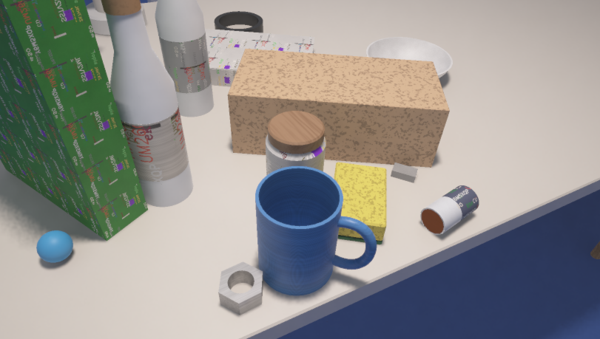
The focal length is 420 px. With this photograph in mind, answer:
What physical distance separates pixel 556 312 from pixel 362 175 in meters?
0.904

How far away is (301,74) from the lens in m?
0.533

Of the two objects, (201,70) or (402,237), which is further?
(201,70)

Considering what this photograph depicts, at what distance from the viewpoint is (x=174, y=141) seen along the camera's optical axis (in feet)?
1.422

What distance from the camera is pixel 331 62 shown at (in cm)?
56.1

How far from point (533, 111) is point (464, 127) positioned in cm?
13.0

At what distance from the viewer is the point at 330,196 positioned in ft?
1.280

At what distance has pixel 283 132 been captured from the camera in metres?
0.423

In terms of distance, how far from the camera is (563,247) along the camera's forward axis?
1229 mm

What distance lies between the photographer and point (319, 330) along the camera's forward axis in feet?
3.325

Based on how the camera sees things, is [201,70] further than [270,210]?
Yes

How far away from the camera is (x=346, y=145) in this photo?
53.1cm

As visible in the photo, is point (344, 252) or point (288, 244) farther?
point (344, 252)

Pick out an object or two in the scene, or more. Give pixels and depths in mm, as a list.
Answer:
- bottle (146, 105): 389 mm
- sponge (362, 199): 454 mm
- mug (303, 247): 351 mm
- battery (449, 210): 446 mm

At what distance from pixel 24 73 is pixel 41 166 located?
0.453 ft

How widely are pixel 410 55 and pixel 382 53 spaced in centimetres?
5.3

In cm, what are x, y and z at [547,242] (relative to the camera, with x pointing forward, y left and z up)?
(124.0, -73.4, -21.8)

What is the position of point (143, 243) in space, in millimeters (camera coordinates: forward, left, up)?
(440, 163, -77)
